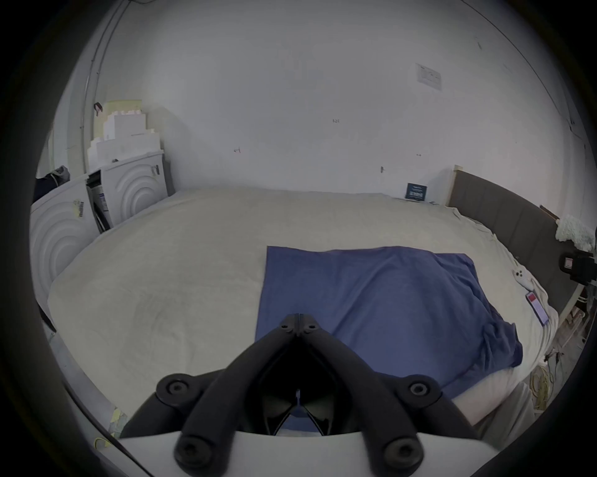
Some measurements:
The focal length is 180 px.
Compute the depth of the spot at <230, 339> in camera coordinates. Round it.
26 cm

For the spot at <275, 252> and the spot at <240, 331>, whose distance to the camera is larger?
The spot at <275, 252>

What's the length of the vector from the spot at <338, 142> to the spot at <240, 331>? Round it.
112 cm

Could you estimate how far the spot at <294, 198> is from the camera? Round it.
91 cm

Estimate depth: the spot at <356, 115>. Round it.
89 cm

